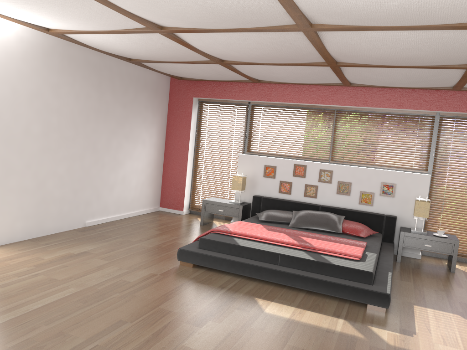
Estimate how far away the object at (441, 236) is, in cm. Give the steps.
Edges: (432, 234), (448, 236)
Physical size ≈ 20.2 cm
Apparent size = sqrt((448 - 432)^2 + (236 - 234)^2) = 16 px
Focal length ≈ 400 px
Depth = focal length * physical size / apparent size = 400 * 20.2 / 16 = 505.0 cm
